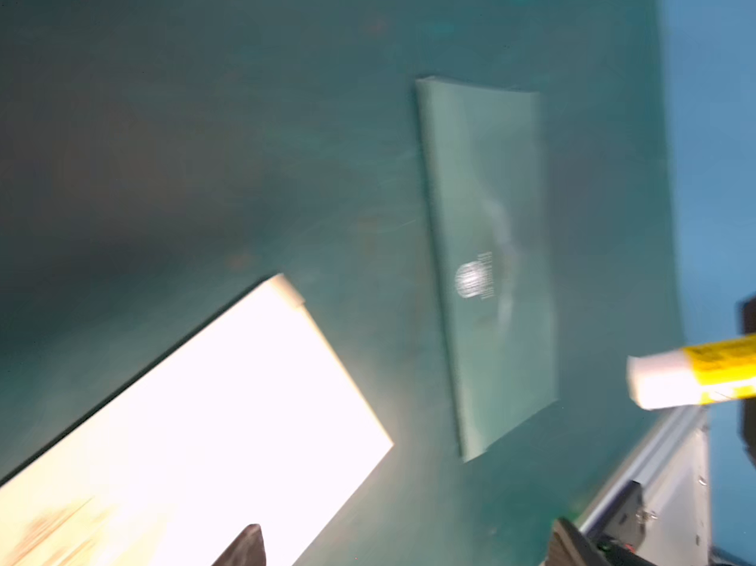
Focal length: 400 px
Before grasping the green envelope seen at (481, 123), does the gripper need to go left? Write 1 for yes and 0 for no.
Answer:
0
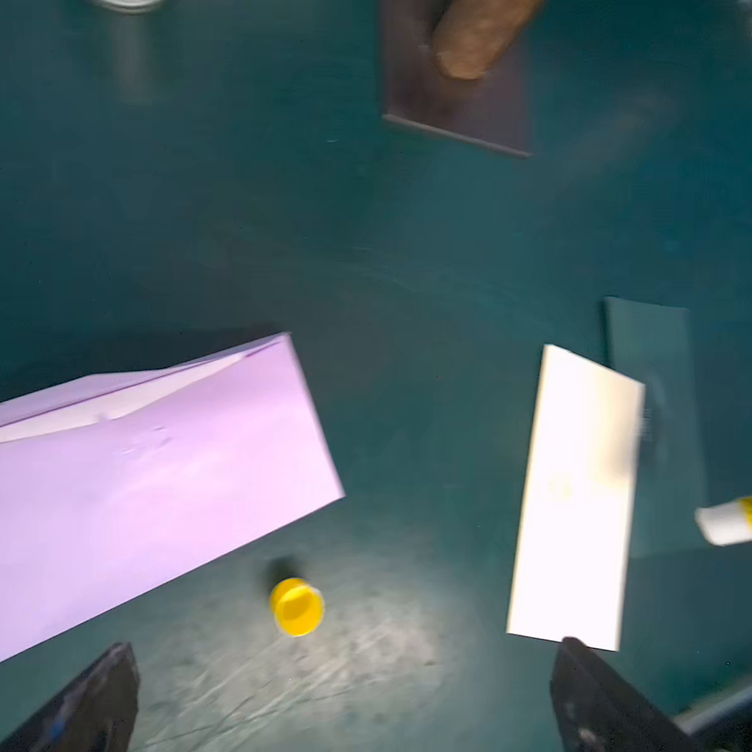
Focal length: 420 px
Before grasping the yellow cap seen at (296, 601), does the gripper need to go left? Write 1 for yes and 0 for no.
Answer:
1
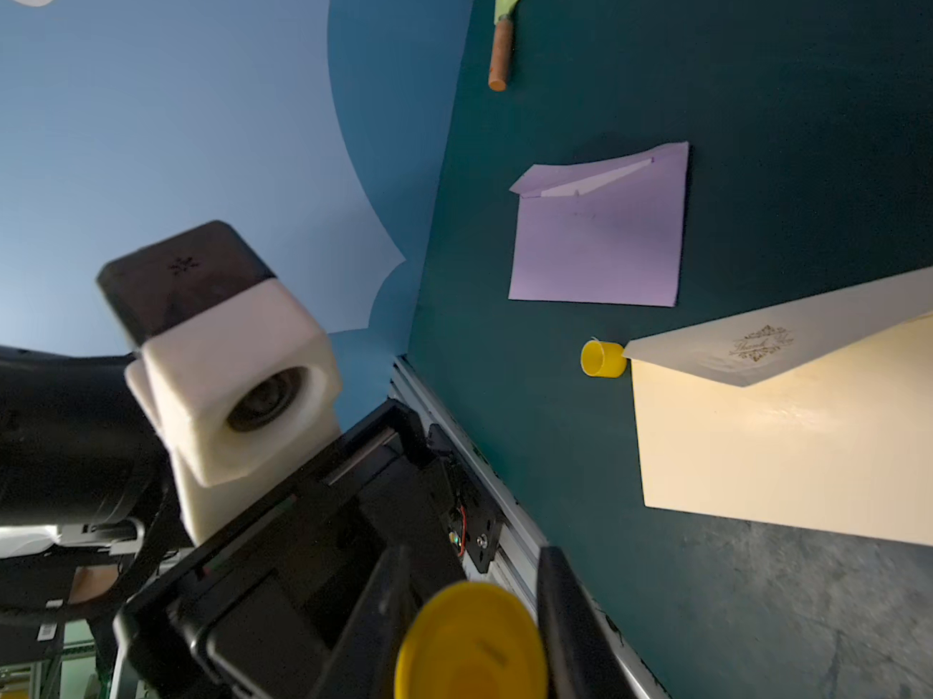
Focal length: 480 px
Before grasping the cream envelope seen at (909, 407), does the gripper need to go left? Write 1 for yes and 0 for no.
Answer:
0
